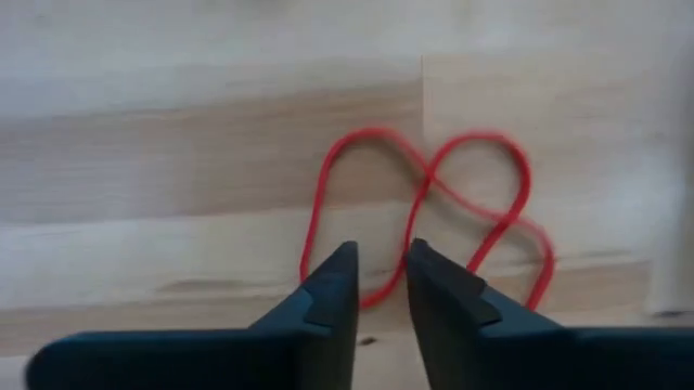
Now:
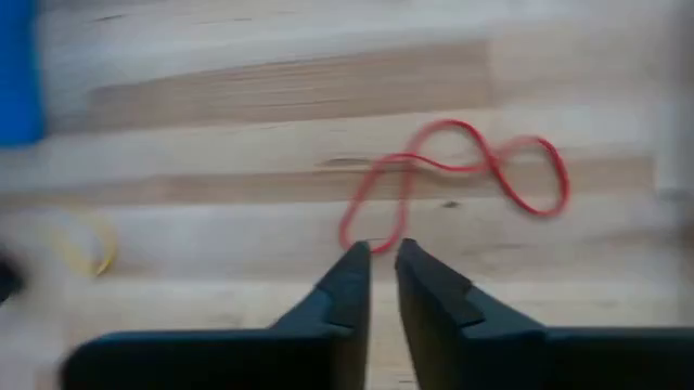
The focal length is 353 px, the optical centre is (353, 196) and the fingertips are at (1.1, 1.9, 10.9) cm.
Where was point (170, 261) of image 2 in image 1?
out of view
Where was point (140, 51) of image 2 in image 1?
out of view
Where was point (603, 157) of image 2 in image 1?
[584, 270]
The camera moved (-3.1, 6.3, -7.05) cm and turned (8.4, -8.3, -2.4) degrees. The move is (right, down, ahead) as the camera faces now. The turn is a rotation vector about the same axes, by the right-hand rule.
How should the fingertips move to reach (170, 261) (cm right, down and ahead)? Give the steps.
Same point in image 1: out of view, so can't triangulate
Estimated depth ≈ 20.2 cm
Right of the camera ≈ -10.6 cm
Down from the camera ≈ 3.8 cm
Offset = (right, down, depth) - fingertips = (-10.6, 3.8, 20.2) - (1.1, 1.9, 10.9) = (-11.7, 1.9, 9.3) cm
Between the fingers? no
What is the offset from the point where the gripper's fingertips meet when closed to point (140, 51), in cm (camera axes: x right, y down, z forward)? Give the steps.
Same point in image 1: out of view, so can't triangulate
Estimated depth ≈ 20.0 cm
Right of the camera ≈ -12.2 cm
Down from the camera ≈ -8.3 cm
Offset = (right, down, depth) - fingertips = (-12.2, -8.3, 20.0) - (1.1, 1.9, 10.9) = (-13.3, -10.2, 9.1) cm
Between the fingers? no
